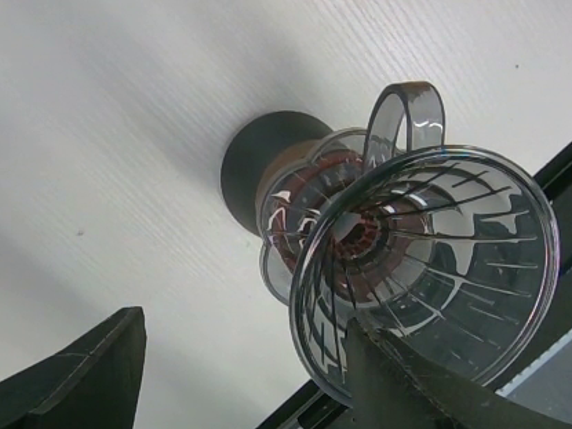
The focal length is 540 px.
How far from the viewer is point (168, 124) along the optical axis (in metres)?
0.359

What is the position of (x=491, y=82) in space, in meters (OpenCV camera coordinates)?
(0.149, -0.095, 0.413)

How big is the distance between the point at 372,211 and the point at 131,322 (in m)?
0.154

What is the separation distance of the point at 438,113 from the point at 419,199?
49 millimetres

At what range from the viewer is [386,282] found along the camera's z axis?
25.6 cm

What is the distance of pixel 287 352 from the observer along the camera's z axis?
43.2 centimetres

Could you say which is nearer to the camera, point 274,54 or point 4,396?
point 4,396

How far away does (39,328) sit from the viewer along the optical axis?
1.219 ft

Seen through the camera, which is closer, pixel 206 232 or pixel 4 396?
pixel 4 396

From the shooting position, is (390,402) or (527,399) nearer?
(390,402)

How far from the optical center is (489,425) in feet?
0.243

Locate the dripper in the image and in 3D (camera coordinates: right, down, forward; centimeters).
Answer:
[438, 271], at (6.7, 2.5, 24.4)

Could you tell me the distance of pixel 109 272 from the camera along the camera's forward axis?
0.375m

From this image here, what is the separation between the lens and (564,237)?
46.9 centimetres

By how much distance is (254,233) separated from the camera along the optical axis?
0.391 meters

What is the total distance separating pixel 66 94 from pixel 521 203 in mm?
271

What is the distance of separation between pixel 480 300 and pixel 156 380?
0.888 feet

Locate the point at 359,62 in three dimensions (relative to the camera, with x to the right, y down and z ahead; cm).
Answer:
(4.9, -10.3, 38.3)
